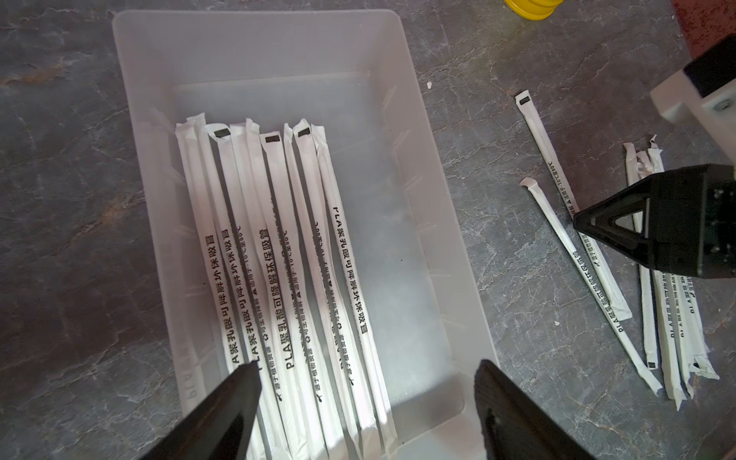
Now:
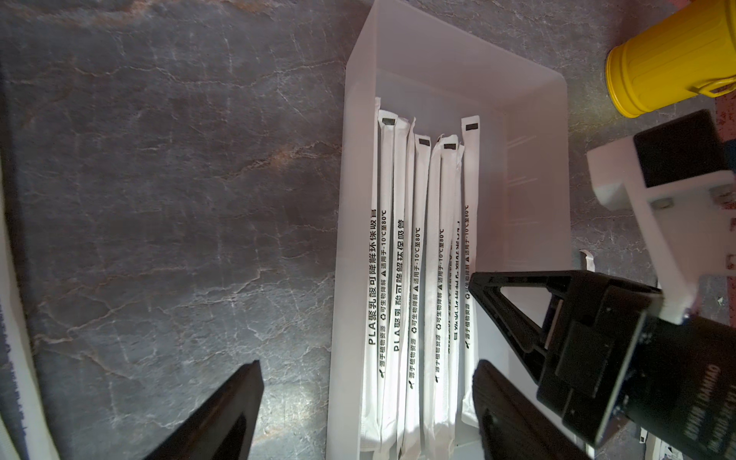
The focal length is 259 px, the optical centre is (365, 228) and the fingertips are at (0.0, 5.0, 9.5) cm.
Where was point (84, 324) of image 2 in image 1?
out of view
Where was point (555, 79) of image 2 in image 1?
[388, 18]
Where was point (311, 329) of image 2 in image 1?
[191, 374]
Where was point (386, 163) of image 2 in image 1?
[229, 176]
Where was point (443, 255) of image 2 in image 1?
[324, 249]
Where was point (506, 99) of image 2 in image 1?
[359, 58]
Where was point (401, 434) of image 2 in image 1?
[321, 453]
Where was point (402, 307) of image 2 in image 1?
[287, 319]
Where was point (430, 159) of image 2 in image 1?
[285, 154]
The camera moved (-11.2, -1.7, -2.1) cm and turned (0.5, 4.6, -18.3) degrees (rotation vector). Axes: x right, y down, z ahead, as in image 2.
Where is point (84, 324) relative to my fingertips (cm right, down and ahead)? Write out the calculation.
Match in image 1: out of view, so can't triangulate
Depth by eye ≈ 13.6 cm
Right of the camera ≈ -14.9 cm
Down from the camera ≈ 4.8 cm
Offset = (right, down, depth) - fingertips = (-14.9, 4.8, 13.6) - (0.0, 5.0, 9.5) = (-14.9, -0.2, 4.1) cm
If I closed now, would that point be between the fingertips? no
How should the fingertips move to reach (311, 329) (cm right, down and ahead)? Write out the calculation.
Match in image 1: (191, 374)
Lens distortion: small
Without the rotation = (191, 374) rotated by (-0.5, -4.6, 18.3) degrees = (117, 317)
Shift in x = 117 - 311 = -194 px
Pixels from centre = 117 - 365 = -248 px
Depth = (focal length * move right - pixels from centre * move ahead) / shift = (259 * (-11.2) - (-248) * (-2.1)) / (-194) = (-2900.8 - 520.8) / (-194) = -3421.6 / (-194) = 17.6 cm
Right of the camera ≈ -3.6 cm
Down from the camera ≈ 6.4 cm
Offset = (right, down, depth) - fingertips = (-3.6, 6.4, 17.6) - (0.0, 5.0, 9.5) = (-3.6, 1.4, 8.1) cm
If I closed now, would that point be between the fingertips? no
